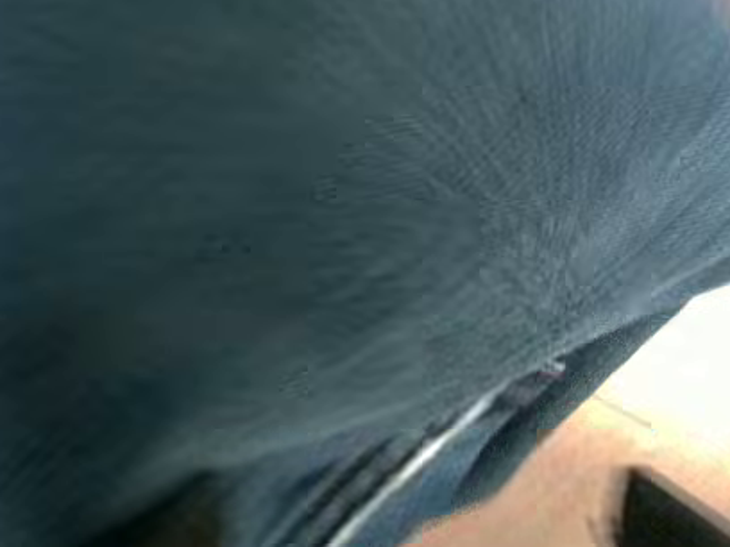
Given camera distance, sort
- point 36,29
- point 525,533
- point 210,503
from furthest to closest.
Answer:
point 525,533
point 210,503
point 36,29

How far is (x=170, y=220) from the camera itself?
0.071 m

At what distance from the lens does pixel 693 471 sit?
237 mm

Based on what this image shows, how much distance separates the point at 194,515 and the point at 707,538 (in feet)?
0.222

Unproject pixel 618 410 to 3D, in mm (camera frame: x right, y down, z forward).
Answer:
(104, 56, 227)

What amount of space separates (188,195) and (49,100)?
1.6 cm

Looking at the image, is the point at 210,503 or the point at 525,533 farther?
the point at 525,533

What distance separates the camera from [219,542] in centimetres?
9.3

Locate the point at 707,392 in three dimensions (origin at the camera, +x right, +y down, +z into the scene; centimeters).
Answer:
(15.0, 5.2, 23.8)

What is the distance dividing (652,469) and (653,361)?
4.6cm

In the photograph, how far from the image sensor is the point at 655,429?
0.760 feet

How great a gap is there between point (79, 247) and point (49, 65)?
0.063 ft

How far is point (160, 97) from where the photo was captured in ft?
0.214

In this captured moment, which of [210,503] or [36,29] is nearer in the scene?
[36,29]

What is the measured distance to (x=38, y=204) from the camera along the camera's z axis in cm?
6.6

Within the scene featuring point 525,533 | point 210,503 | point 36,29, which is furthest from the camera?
point 525,533

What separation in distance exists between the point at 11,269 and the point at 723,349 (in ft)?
0.865

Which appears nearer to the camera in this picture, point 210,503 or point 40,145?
point 40,145

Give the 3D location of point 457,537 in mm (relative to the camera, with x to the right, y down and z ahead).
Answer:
(34, 98, 210)

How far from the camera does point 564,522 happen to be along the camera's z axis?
0.727 feet

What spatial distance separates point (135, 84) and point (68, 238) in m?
0.019

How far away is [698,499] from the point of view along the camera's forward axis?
0.781 ft

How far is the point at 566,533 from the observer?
22.2 centimetres
